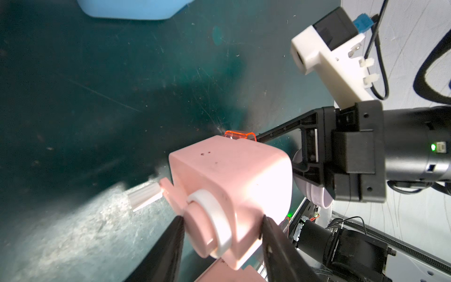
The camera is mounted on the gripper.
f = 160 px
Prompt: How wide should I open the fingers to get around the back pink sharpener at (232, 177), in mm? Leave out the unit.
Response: 83

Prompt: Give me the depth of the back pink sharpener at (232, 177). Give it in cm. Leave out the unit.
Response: 8.5

